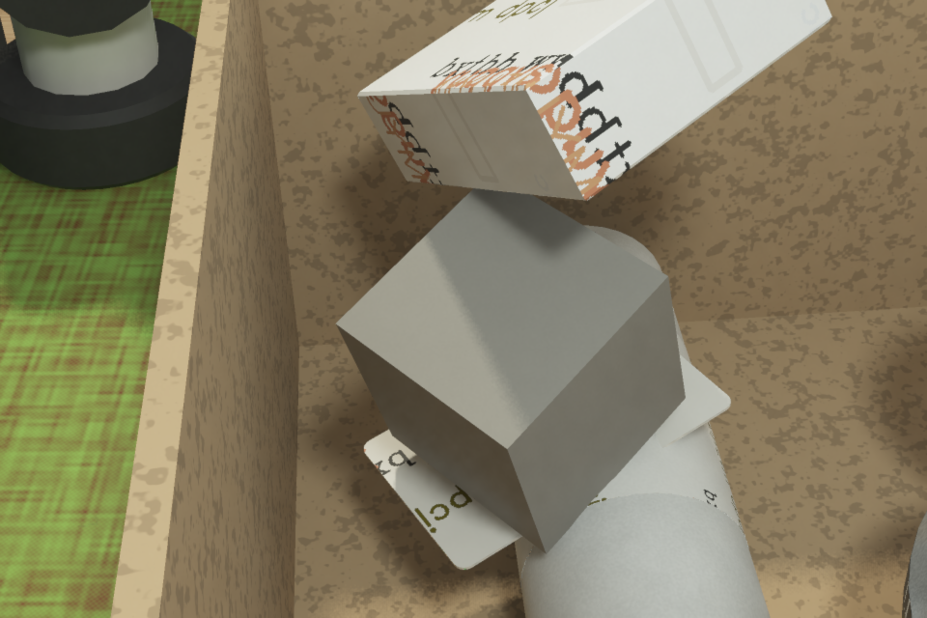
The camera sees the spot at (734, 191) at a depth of 18 inches.
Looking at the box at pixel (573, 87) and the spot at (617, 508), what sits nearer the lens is the box at pixel (573, 87).
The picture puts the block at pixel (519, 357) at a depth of 12 inches.
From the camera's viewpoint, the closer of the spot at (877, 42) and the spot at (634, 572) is the spot at (634, 572).
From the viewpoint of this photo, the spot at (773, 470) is 17 inches away.
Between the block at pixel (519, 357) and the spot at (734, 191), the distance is 7 inches.
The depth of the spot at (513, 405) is 12 inches.
